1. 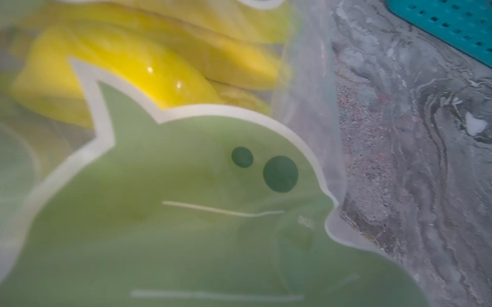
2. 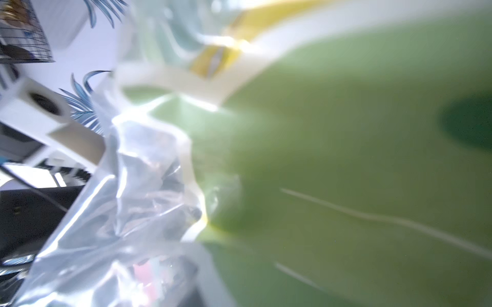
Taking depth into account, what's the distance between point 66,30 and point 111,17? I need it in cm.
12.1
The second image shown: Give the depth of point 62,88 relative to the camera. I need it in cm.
49.8
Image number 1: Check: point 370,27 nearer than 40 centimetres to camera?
yes
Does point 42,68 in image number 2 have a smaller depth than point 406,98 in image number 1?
no
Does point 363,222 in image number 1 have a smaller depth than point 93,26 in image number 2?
yes
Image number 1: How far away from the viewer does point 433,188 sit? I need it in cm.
16.8
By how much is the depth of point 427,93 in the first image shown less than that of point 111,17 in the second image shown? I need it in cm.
33.2
